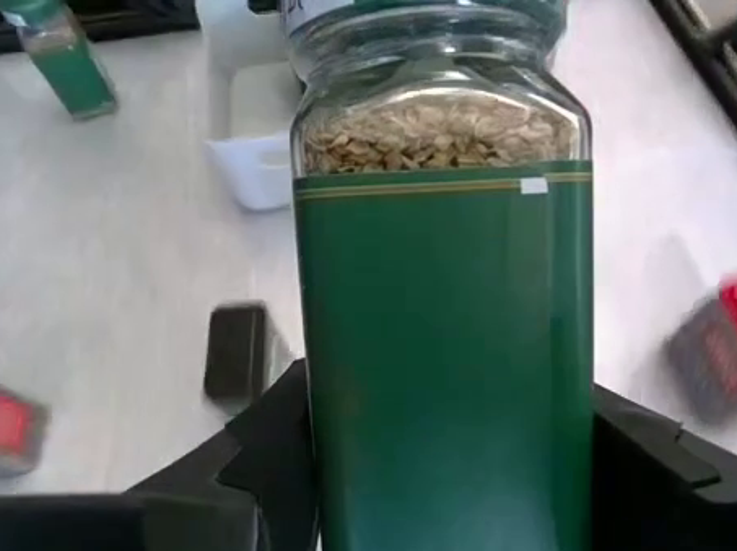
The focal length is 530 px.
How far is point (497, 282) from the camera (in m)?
0.07
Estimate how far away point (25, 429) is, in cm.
32.7
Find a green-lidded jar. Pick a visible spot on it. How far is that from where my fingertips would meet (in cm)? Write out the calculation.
Where the fingertips would meet: pixel (439, 385), depth ≈ 10.9 cm
Green-lidded jar: pixel (441, 309), depth ≈ 7.0 cm
Ahead = object depth - fingertip depth = 7.0 - 10.9 = -3.9 cm
Right of the fingertips ≈ -0.3 cm
Down from the fingertips ≈ -1.7 cm
Straight-line distance = √(ahead² + right² + down²) = √((-3.9)² + (-0.3)² + (-1.7)²) = 4.3 cm
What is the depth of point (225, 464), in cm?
6.4
